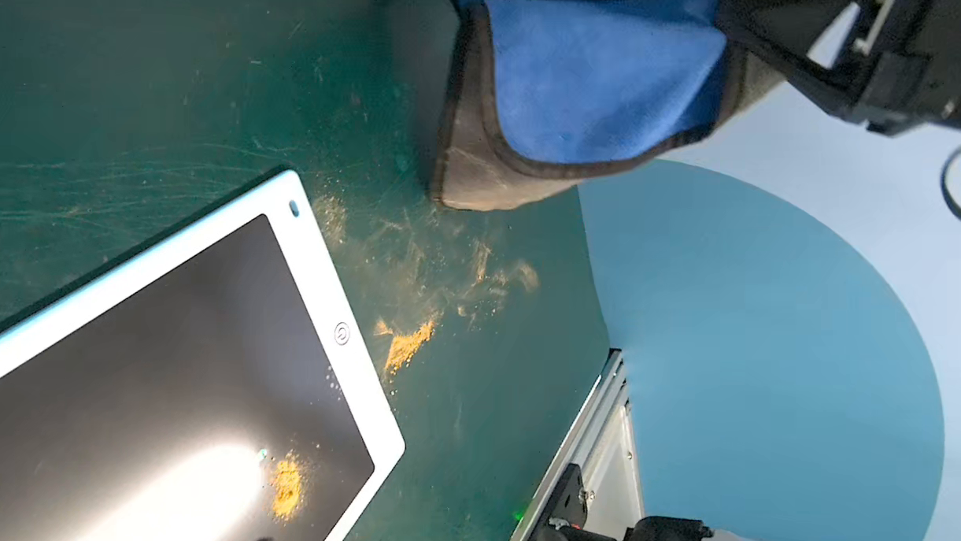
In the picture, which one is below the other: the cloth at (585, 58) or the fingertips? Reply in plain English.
In the picture, the fingertips are below the cloth at (585, 58).
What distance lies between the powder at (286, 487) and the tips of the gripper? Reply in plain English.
20.4 cm, roughly.
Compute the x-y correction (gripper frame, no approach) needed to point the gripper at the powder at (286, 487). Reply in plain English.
It's 6.4 cm left and 14.6 cm down in the gripper's frame.
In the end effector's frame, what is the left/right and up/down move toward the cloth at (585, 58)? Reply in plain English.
The sideways and vertical offset from the gripper's axis to the cloth at (585, 58) is 9.6 cm right and 3.7 cm up.
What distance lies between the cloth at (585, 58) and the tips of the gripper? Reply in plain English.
25.6 cm, roughly.
